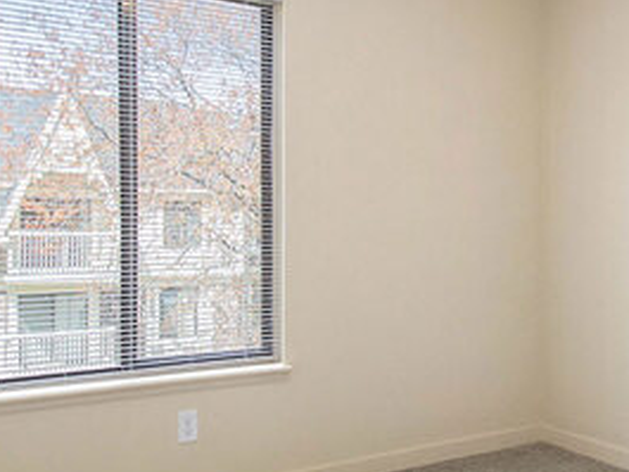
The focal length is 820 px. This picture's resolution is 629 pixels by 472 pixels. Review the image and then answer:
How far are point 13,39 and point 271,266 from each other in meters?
1.29

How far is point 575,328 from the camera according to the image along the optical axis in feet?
13.1

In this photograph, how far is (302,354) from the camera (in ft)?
11.5

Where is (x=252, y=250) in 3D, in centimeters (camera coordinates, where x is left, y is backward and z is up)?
(25, -346, -6)

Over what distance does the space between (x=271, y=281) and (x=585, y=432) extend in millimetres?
1741

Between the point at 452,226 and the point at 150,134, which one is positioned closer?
the point at 150,134

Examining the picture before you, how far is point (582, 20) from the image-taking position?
3.91m

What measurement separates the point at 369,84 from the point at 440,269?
932 millimetres

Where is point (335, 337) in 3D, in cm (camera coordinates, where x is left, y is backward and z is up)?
(-10, -358, -44)

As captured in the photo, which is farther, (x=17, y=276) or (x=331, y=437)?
(x=331, y=437)

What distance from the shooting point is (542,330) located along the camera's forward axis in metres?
4.19

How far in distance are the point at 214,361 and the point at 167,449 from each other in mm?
381

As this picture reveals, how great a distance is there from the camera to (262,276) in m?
3.49

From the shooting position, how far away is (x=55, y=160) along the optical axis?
303 cm

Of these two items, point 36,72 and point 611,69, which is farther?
point 611,69

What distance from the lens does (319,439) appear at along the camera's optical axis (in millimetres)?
3543

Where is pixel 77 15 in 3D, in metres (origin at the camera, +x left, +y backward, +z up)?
(0.85, -3.08, 0.80)

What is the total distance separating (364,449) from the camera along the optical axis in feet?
12.0

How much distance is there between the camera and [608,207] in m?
3.80

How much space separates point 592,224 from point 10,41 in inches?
104

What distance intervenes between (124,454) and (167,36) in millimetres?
1589
